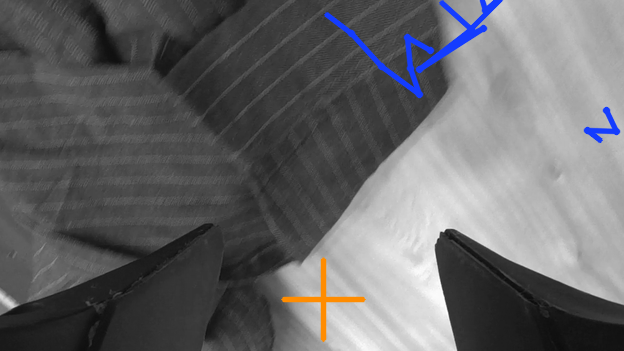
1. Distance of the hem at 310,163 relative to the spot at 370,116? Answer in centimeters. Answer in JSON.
{"result_cm": 3.8}
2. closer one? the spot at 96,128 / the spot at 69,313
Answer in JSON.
{"result": "spot at 69,313"}
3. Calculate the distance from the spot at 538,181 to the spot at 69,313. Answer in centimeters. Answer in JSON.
{"result_cm": 20.9}
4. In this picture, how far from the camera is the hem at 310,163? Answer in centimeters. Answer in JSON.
{"result_cm": 20.7}
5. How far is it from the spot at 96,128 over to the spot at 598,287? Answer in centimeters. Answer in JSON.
{"result_cm": 29.1}
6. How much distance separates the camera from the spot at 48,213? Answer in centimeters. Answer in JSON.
{"result_cm": 22.3}
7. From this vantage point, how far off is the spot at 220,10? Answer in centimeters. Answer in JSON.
{"result_cm": 18.6}
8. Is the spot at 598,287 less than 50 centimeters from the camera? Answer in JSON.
{"result": true}
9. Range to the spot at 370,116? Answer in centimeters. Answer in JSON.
{"result_cm": 19.7}
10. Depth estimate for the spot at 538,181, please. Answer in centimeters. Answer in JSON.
{"result_cm": 20.3}
